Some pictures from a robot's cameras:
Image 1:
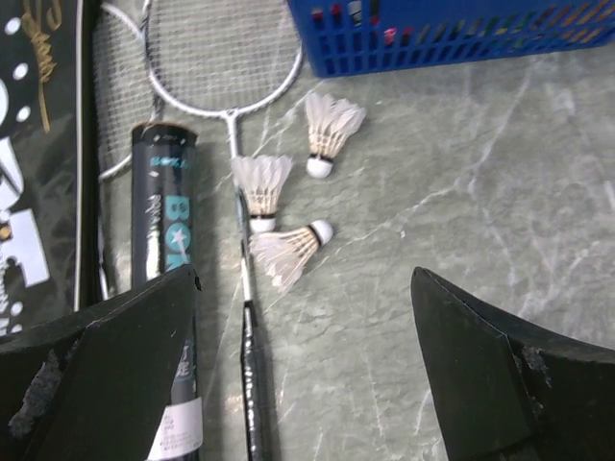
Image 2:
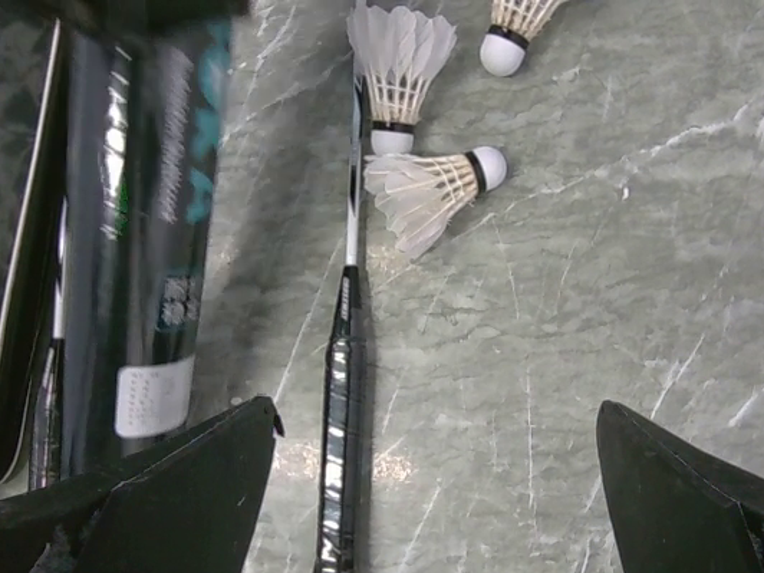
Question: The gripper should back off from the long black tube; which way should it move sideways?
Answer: Right

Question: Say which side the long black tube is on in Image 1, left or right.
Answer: Left

